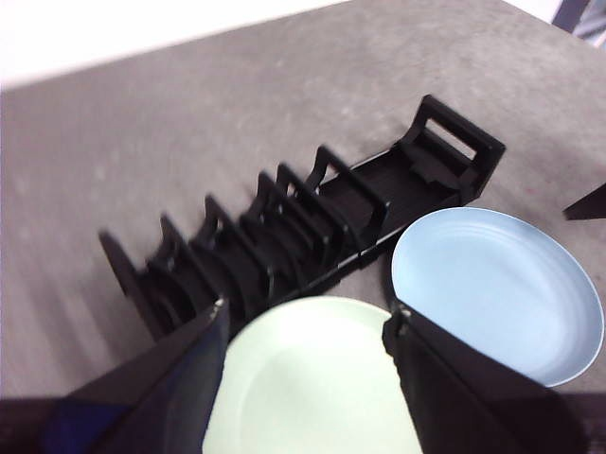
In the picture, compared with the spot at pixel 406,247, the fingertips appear lower.
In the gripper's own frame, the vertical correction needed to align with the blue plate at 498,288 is 0.150 metres down.
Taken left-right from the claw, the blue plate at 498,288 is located 0.198 metres right.
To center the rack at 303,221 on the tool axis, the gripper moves 0.007 metres left and 0.068 metres down.
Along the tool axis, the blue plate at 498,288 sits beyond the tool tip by 0.300 metres.
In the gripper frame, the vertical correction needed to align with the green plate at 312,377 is 0.187 metres down.
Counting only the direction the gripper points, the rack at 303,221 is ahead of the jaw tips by 0.284 metres.
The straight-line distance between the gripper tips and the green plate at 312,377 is 0.278 metres.
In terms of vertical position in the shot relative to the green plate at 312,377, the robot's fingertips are further up.
